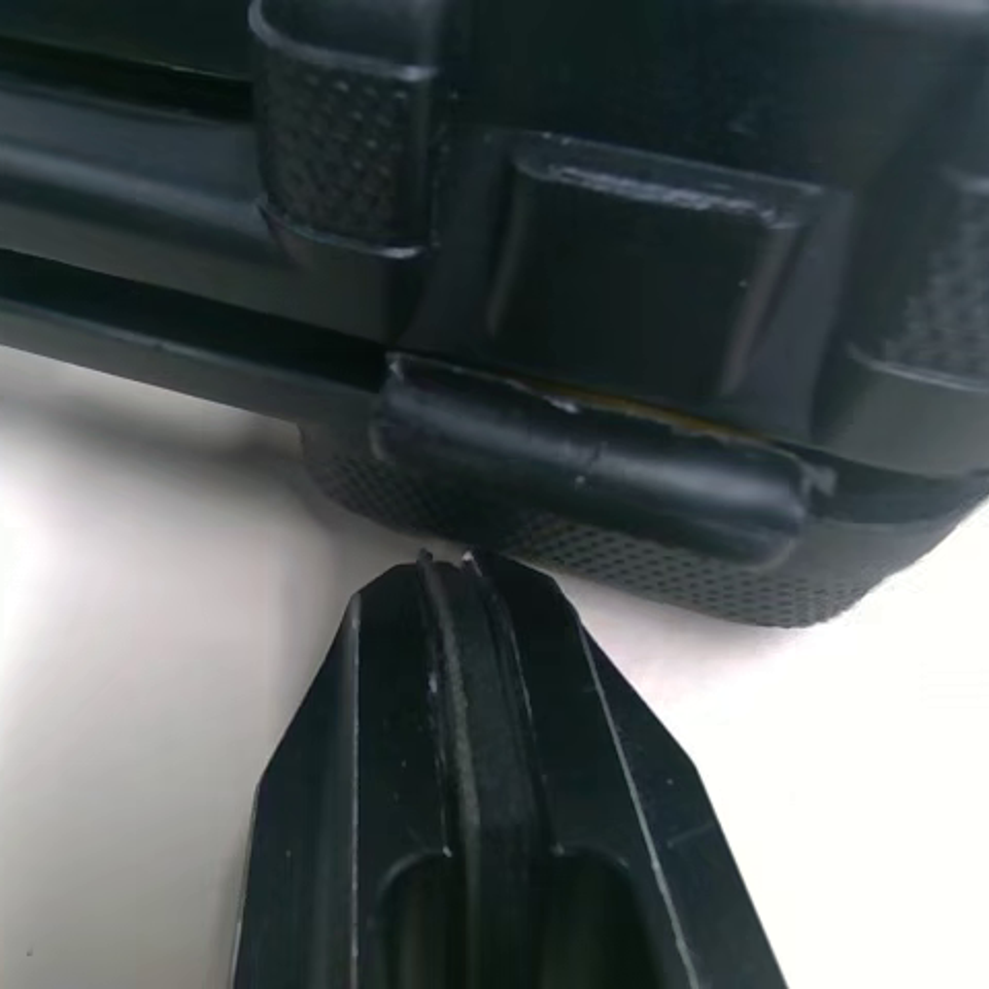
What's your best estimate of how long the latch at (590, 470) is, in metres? Best guess, 0.036 metres.
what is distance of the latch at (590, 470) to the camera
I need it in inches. Around 2.6 inches.
